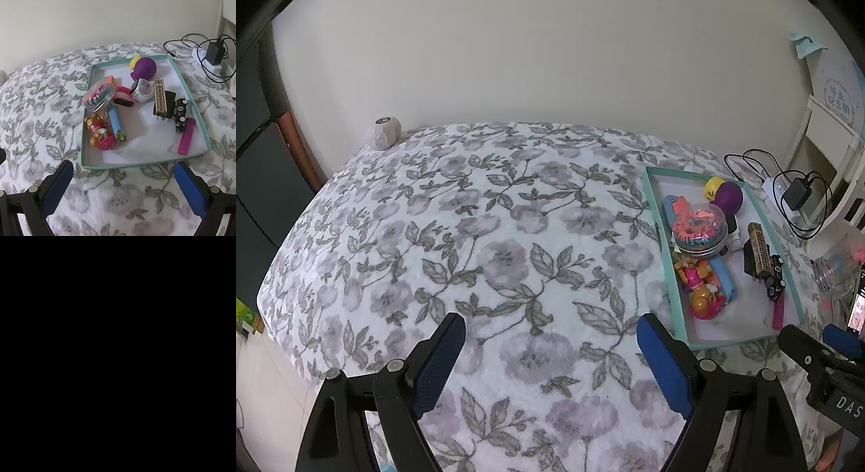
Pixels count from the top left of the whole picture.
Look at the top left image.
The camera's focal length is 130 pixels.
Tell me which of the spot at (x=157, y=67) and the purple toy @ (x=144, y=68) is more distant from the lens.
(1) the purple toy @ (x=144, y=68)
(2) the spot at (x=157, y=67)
(2)
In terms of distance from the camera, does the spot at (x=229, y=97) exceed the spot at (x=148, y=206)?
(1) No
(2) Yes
(2)
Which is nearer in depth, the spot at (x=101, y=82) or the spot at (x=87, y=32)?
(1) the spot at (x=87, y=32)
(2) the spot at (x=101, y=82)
(2)
